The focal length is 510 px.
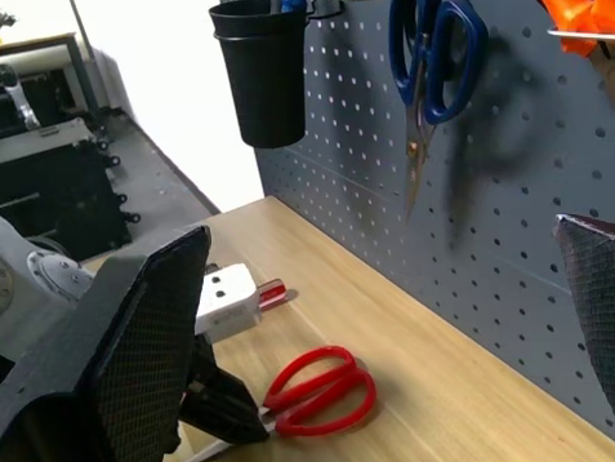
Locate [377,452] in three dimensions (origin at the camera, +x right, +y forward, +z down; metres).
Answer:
(0.050, 0.368, 0.159)

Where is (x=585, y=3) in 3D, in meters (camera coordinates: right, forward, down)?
(0.115, 0.197, -0.094)

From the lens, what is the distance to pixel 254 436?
1.300 feet

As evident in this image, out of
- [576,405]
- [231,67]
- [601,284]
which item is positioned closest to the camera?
[601,284]

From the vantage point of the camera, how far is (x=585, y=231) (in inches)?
3.56

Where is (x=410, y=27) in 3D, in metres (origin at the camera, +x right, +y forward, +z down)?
(0.067, 0.318, -0.132)

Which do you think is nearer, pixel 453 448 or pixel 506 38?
pixel 506 38

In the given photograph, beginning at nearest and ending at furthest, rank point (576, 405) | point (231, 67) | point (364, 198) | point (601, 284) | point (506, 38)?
1. point (601, 284)
2. point (506, 38)
3. point (576, 405)
4. point (231, 67)
5. point (364, 198)

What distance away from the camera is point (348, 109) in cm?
47.9

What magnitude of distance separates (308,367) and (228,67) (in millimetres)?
275

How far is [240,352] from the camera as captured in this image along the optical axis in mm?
497

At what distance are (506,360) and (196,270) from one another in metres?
0.370

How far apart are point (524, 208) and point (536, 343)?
4.38 inches

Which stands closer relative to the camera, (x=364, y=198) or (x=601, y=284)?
(x=601, y=284)

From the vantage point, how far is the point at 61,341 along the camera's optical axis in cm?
6.6

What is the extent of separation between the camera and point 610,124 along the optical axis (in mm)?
240

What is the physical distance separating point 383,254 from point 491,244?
18.5 centimetres

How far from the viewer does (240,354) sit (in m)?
0.495

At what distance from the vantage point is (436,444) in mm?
361

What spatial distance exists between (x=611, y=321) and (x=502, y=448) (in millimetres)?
307

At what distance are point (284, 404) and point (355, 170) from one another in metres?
0.234

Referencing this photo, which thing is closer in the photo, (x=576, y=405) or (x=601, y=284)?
(x=601, y=284)

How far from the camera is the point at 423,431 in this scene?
372 mm
